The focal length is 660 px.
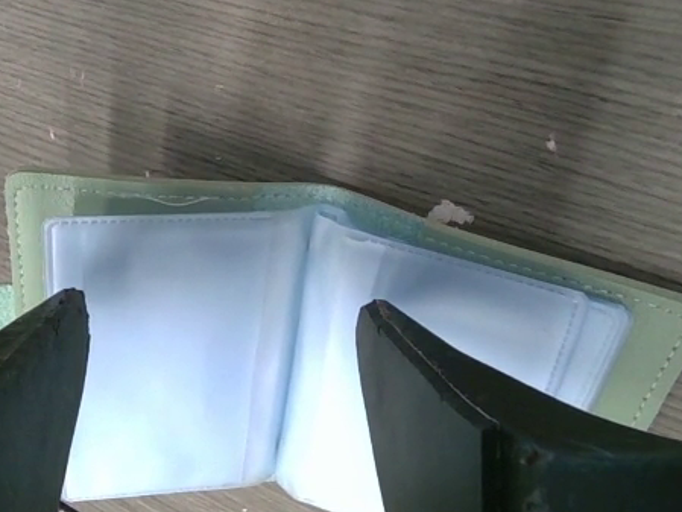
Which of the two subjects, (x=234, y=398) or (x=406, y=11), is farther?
(x=234, y=398)

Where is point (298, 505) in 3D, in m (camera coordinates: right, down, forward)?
(-0.015, 0.083, 0.221)

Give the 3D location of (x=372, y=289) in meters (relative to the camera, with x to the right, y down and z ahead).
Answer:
(0.007, 0.008, 0.160)

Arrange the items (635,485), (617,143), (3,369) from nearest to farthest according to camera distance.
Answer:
(635,485)
(3,369)
(617,143)

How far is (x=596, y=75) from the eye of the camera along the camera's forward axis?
0.134m

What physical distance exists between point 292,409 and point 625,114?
112 mm

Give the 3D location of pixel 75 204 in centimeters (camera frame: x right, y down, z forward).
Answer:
(-6.0, -1.2, 14.0)

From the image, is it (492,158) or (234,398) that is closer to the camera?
(492,158)

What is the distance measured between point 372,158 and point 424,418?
7.4 centimetres

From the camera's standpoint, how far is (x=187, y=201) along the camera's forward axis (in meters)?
0.146

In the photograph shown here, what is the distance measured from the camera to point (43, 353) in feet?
0.346

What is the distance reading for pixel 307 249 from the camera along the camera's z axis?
0.163 metres

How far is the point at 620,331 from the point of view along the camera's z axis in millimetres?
146

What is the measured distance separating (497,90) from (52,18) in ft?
0.386

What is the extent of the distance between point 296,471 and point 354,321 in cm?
5.9

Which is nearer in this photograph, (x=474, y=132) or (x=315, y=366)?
(x=474, y=132)

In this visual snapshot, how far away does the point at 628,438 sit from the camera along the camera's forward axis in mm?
76

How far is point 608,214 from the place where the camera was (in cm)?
14.6

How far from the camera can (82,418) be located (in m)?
0.165

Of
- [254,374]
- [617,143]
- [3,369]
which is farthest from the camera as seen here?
[254,374]

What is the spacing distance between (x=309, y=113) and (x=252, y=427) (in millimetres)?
90

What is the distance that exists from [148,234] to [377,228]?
0.173 feet

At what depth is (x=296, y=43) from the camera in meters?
0.150
